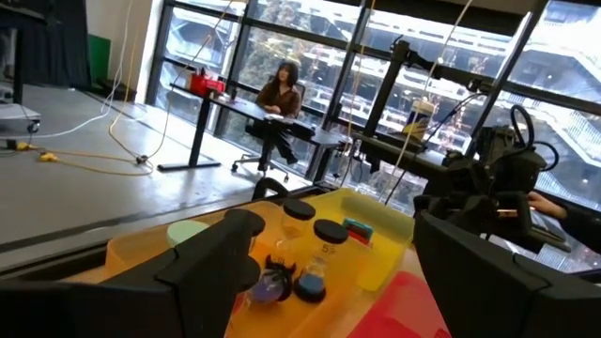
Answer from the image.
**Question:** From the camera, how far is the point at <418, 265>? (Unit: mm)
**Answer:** 602 millimetres

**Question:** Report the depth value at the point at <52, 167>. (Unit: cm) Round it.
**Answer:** 221 centimetres

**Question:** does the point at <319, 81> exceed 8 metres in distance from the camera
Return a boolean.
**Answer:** false

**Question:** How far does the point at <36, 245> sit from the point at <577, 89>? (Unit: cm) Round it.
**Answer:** 392 centimetres

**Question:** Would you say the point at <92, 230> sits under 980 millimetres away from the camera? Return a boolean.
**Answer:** false

